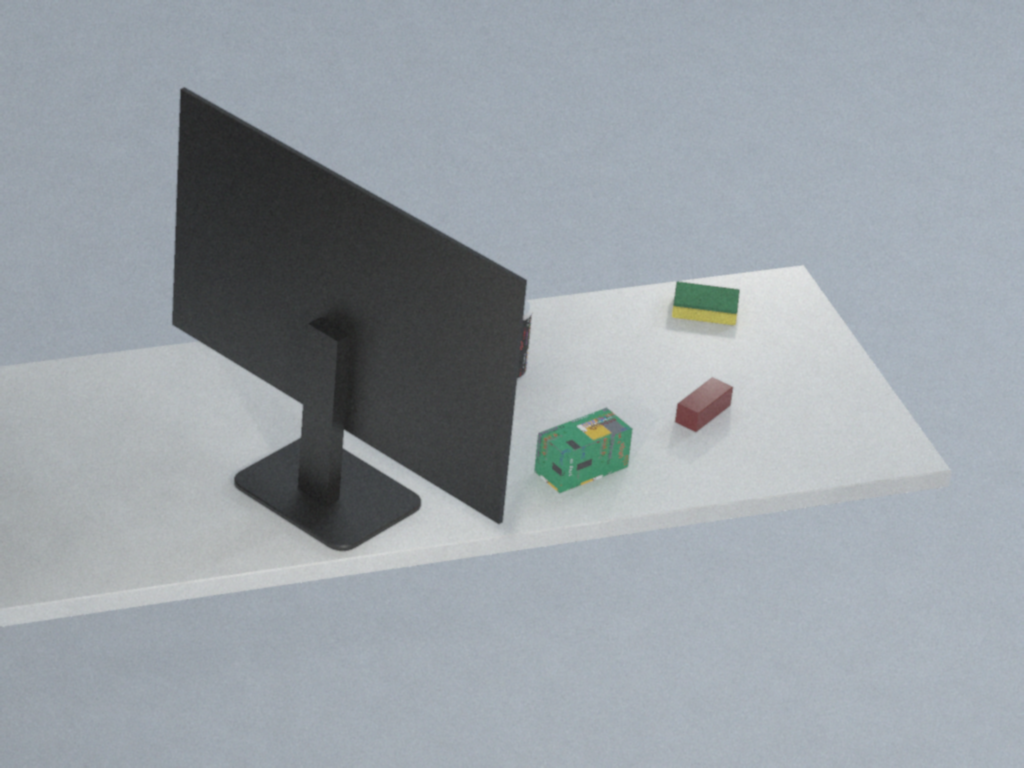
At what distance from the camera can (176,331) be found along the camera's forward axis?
21.846 ft

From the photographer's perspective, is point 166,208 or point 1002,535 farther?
point 166,208

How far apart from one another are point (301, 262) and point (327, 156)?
2.284 meters

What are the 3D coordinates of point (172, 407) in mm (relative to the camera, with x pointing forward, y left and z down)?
(5219, 473, 33)

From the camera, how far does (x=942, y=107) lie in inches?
296.46

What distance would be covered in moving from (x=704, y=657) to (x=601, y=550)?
0.311m

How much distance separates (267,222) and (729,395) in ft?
2.528

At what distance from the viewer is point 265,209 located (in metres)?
4.928

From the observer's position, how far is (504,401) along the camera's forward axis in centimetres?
474.9

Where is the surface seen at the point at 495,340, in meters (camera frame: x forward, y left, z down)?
(4.715, 0.021, -0.055)

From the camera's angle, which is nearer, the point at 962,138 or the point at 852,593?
the point at 852,593

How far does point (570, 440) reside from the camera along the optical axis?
16.782 ft

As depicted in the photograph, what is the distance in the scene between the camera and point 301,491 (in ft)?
16.623

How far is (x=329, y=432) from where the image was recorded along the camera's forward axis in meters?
4.975

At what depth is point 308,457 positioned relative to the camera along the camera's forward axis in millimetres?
5028

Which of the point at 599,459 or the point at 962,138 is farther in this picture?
the point at 962,138

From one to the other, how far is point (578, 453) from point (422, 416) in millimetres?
317

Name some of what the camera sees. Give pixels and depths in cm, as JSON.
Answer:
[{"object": "box", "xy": [583, 450], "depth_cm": 511.0}, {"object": "block", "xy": [704, 404], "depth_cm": 527.0}]
